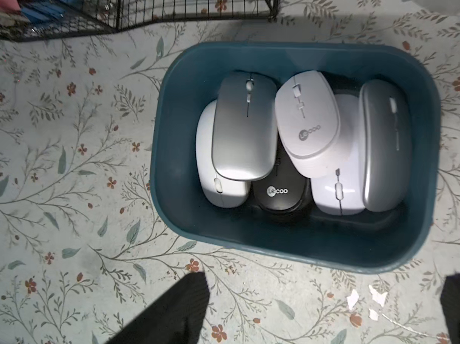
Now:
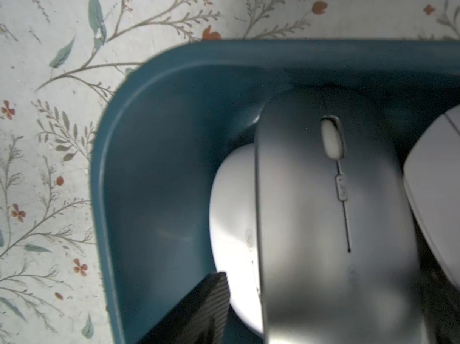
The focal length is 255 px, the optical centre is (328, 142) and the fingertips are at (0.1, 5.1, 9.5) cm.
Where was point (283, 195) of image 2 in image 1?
[226, 101]
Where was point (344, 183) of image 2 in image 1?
[250, 98]
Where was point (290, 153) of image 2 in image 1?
[232, 88]
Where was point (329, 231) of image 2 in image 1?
[241, 111]
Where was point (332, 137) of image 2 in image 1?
[250, 85]
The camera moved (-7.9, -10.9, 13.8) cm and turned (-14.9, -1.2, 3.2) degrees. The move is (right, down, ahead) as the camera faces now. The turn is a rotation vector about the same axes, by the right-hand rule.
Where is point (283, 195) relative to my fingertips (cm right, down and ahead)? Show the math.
Same point in image 1: (226, 101)
Lens distortion: small, but non-square pixels can throw off triangulation
Depth ≈ 8.5 cm
Right of the camera ≈ -1.5 cm
Down from the camera ≈ 1.6 cm
From the fingertips = (right, down, depth) - fingertips = (-1.5, 1.6, 8.5) - (0.1, 5.1, 9.5) = (-1.6, -3.5, -1.0) cm
Between the fingers? no
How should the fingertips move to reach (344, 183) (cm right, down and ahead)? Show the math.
Same point in image 1: (250, 98)
Lens distortion: small, but non-square pixels can throw off triangulation
Depth ≈ 8.7 cm
Right of the camera = (x - centre x) · depth / focal length = (344 - 328) · 8.7 / 255 = 0.5 cm
Down from the camera = (y - centre y) · depth / focal length = (183 - 142) · 8.7 / 255 = 1.4 cm
From the fingertips = (right, down, depth) - fingertips = (0.5, 1.4, 8.7) - (0.1, 5.1, 9.5) = (0.4, -3.7, -0.8) cm
Between the fingers? no
